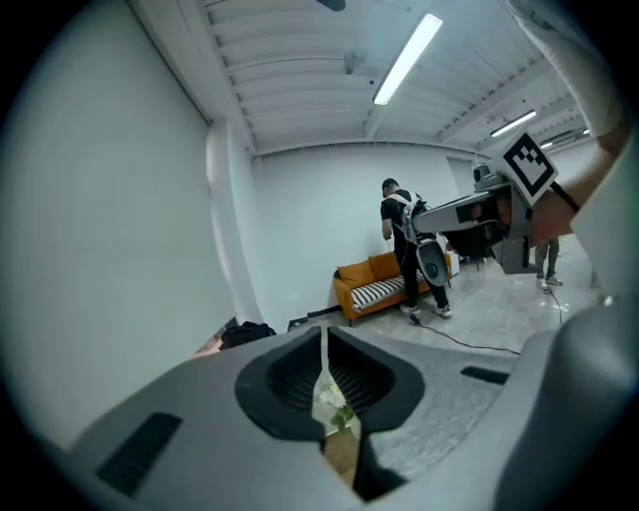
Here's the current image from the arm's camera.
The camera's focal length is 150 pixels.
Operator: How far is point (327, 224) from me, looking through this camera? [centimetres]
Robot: 226.0 cm
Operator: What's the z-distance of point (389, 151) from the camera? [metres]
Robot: 2.318 m
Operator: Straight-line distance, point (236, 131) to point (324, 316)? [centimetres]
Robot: 282.0 cm
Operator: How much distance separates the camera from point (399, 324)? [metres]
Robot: 1.504 m
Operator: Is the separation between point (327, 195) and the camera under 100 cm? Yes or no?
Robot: no
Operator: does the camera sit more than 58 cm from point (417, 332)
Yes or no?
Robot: yes
